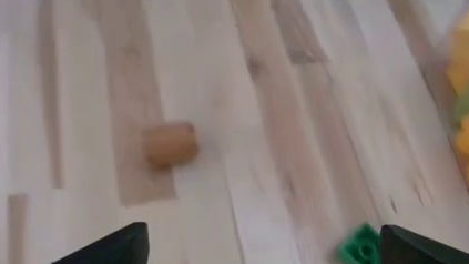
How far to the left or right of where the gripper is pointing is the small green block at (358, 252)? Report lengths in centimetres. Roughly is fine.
right: 9
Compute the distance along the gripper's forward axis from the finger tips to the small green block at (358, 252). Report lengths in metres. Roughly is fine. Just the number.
0.14
